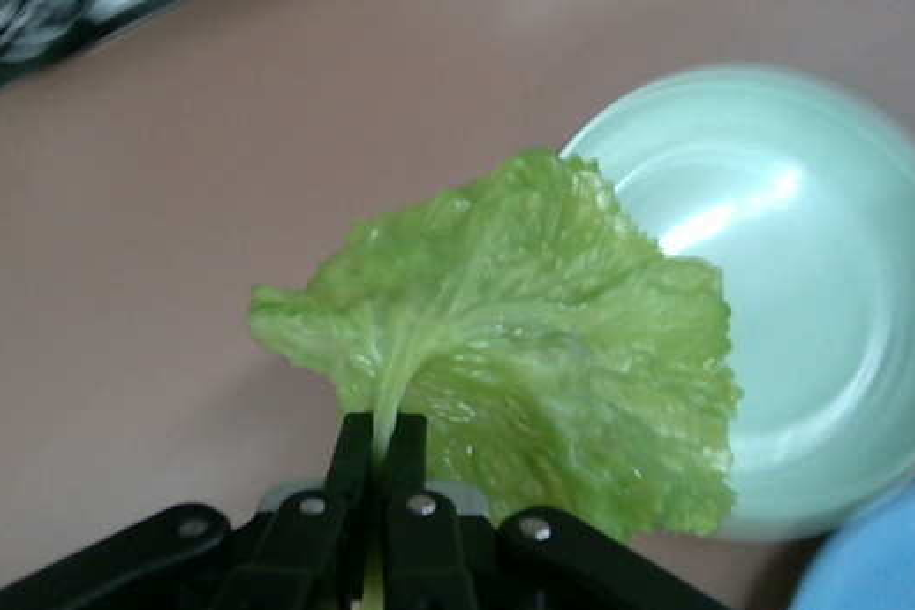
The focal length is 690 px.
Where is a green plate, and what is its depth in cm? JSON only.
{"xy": [845, 319], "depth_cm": 30.2}
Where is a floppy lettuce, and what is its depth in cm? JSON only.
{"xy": [536, 319], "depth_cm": 17.1}
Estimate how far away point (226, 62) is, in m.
0.356
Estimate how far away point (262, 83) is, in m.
0.353
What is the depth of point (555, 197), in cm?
17.9
